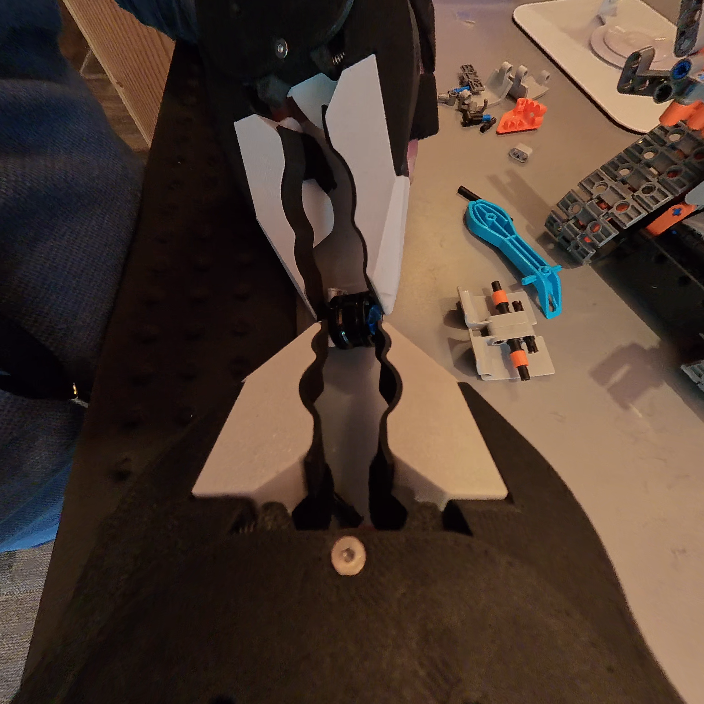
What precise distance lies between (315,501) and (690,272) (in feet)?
0.757

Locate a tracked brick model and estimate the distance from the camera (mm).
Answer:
(624,205), 167 mm

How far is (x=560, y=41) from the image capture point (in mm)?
305

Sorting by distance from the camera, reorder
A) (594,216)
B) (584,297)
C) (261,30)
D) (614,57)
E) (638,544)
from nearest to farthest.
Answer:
(261,30)
(638,544)
(594,216)
(584,297)
(614,57)

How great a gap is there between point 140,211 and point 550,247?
272mm

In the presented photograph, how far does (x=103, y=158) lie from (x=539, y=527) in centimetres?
24.1

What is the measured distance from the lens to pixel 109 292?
0.157 m

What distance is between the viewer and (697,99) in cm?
12.6

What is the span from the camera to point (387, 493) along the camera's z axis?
0.476 ft

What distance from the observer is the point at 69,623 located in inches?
1.76

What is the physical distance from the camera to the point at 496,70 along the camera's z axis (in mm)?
262

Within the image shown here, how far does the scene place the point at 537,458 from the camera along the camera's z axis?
7.0 centimetres

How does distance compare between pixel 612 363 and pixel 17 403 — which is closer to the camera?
pixel 17 403

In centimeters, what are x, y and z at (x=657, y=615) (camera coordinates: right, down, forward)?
(13.5, 11.7, 13.1)

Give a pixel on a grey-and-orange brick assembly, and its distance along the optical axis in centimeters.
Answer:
(502, 335), 16.8 centimeters

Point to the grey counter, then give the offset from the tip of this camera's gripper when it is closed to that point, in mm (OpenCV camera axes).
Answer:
[571,437], offset (118, 61, 7)

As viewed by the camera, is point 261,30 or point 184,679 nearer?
point 184,679

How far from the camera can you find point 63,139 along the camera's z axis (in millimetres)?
140

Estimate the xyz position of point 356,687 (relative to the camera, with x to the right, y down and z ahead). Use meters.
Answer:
(0.001, 0.042, 0.037)

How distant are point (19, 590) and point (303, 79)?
160.2cm
